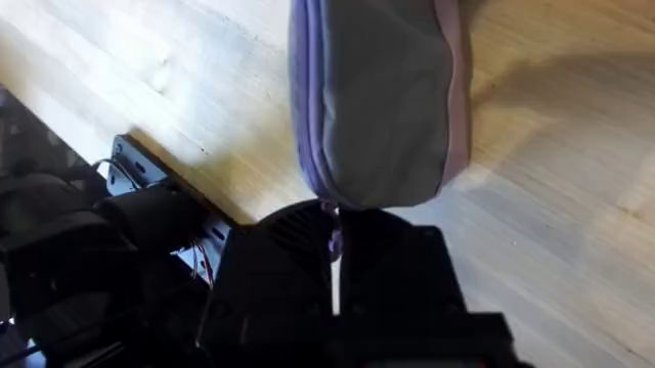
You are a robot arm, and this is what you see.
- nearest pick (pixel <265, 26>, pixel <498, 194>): Pixel <498, 194>
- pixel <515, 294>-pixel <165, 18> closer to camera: Pixel <515, 294>
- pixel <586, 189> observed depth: 198 millimeters
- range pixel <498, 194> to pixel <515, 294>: 62 millimeters
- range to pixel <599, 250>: 200 millimeters
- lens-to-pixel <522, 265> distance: 221 millimeters
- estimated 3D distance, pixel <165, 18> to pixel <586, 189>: 341 millimeters
